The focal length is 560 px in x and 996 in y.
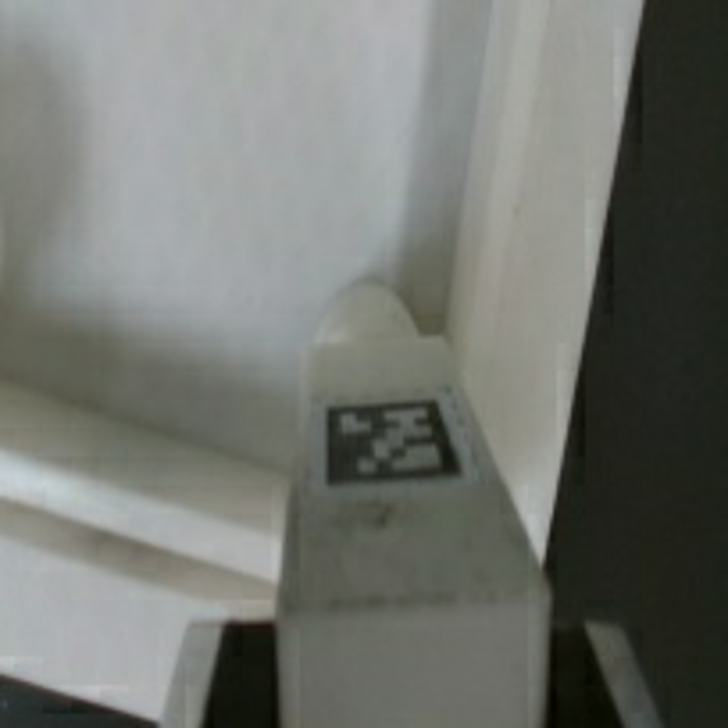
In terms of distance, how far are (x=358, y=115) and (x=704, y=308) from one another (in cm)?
10.5

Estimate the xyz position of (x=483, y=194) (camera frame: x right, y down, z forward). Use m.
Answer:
(0.028, -0.023, 0.133)

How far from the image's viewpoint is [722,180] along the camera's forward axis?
15.9 centimetres

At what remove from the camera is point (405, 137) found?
0.149 meters

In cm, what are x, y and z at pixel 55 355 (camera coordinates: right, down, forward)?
(-8.2, -0.1, 15.1)

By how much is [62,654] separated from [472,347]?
0.349 feet

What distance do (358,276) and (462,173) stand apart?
0.104ft

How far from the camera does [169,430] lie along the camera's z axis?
0.509ft

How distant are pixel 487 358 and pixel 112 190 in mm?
98

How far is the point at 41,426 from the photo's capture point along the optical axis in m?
0.140

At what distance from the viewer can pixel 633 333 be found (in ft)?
0.536

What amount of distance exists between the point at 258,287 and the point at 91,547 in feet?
0.178

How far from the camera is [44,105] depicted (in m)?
0.143

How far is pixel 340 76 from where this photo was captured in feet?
0.479

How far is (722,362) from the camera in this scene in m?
0.167

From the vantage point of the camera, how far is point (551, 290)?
0.131m

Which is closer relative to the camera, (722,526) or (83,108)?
(83,108)

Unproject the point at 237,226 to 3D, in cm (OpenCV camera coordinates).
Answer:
(-3.4, -2.1, 15.0)

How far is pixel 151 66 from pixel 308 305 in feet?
0.171

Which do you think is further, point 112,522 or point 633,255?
point 633,255

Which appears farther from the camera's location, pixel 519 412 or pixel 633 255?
pixel 633 255
